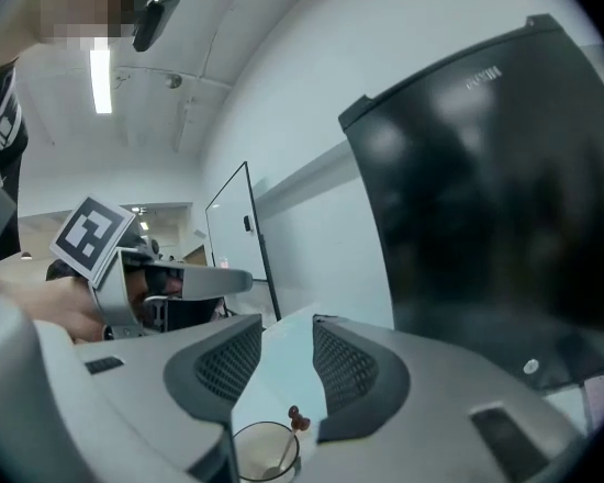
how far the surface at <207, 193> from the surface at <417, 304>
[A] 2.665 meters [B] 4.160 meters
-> [A] 2.665 meters
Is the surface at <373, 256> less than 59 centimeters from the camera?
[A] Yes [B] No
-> [B] No
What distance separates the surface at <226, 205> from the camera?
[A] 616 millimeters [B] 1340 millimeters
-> [B] 1340 millimeters
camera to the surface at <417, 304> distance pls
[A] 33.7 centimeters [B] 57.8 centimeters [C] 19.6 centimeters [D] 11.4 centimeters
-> [C] 19.6 centimeters
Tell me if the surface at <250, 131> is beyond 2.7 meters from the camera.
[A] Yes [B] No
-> [B] No
